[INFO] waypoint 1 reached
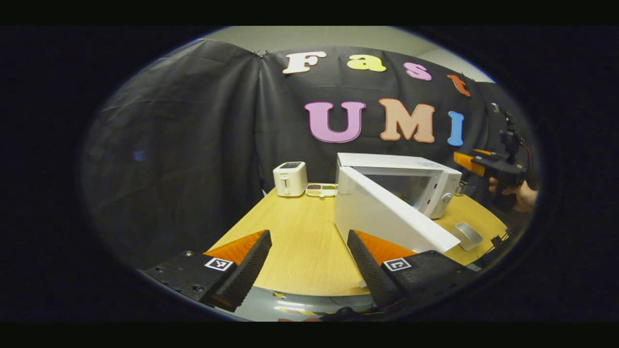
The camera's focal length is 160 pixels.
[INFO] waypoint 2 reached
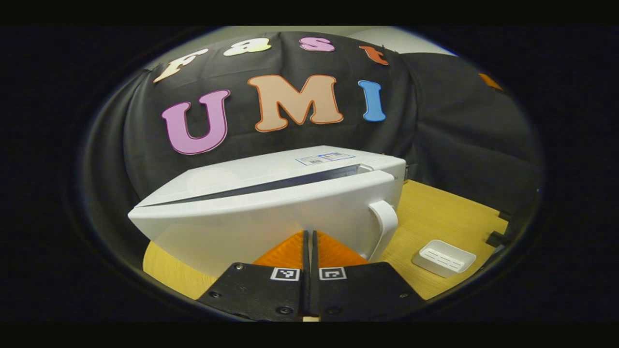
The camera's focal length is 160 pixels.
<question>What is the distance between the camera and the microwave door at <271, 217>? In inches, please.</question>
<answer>around 5.2 inches</answer>
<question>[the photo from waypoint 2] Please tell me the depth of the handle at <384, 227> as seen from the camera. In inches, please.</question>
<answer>around 5.7 inches</answer>
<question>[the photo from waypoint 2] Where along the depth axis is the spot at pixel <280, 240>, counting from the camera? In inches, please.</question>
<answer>around 5.7 inches</answer>
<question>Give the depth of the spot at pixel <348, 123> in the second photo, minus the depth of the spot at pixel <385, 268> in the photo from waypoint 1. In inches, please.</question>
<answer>22.3 inches</answer>
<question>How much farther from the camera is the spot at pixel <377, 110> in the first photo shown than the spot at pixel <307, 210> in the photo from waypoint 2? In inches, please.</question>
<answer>21.9 inches</answer>
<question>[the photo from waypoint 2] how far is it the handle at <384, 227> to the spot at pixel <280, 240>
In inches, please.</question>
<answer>around 4.4 inches</answer>
